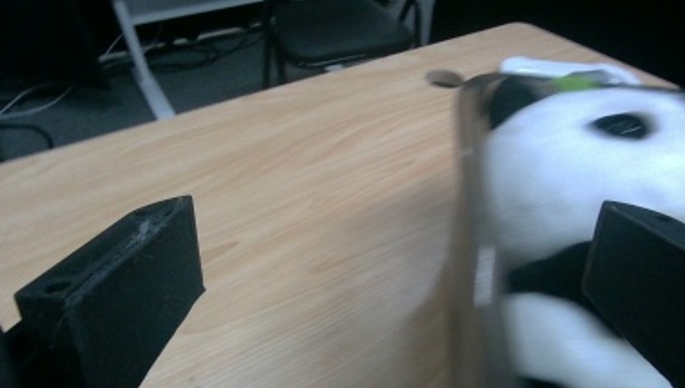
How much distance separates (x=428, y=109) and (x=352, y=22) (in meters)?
0.788

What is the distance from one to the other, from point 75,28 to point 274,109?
1.261 m

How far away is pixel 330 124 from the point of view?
0.414 m

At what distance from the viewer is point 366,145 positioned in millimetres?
389

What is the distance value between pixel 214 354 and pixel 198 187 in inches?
6.06

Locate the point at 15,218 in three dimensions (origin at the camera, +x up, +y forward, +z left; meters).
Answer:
(-0.019, 0.317, 0.258)

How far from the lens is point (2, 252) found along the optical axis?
0.292 m

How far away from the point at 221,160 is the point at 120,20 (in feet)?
4.926

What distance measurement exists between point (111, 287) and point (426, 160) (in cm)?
33.4

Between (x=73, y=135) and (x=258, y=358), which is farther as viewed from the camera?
(x=73, y=135)

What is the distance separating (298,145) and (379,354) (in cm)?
21.9

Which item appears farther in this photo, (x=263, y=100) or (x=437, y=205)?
(x=263, y=100)

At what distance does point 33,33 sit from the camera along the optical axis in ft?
4.542

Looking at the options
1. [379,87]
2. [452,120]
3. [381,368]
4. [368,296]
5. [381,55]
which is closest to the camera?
[381,368]

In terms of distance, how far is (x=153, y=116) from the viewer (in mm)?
1550

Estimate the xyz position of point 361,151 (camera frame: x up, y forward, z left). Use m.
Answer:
(0.041, 0.382, -0.019)

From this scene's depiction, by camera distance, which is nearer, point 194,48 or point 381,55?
point 381,55

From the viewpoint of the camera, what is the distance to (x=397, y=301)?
0.263 metres

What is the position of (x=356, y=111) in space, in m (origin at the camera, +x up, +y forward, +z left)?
(0.091, 0.434, -0.015)

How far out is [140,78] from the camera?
167.2 centimetres

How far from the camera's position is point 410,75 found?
1.626ft

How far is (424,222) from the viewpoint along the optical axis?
315 millimetres

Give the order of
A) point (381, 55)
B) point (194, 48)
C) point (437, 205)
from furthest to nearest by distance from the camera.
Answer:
point (194, 48)
point (381, 55)
point (437, 205)
